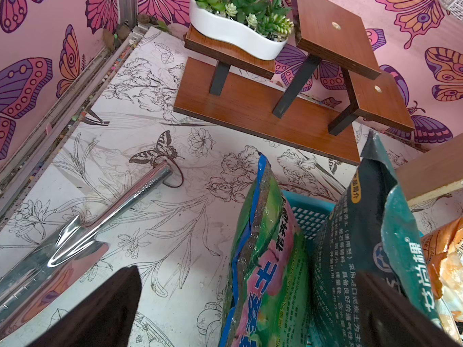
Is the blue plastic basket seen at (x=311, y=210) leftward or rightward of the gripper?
Right
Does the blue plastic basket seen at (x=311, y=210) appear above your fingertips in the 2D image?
Yes
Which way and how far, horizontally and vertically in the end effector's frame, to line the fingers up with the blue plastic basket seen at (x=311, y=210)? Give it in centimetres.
9.7 centimetres to the right / 14.5 centimetres down
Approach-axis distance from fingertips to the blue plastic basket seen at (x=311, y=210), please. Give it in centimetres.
21.2 centimetres
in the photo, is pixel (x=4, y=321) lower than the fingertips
Yes
